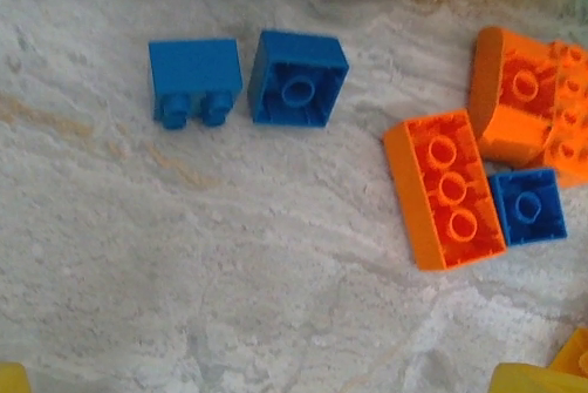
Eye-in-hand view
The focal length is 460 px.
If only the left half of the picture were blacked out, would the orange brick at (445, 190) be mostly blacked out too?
no
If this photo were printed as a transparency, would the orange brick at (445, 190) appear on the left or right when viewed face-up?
right
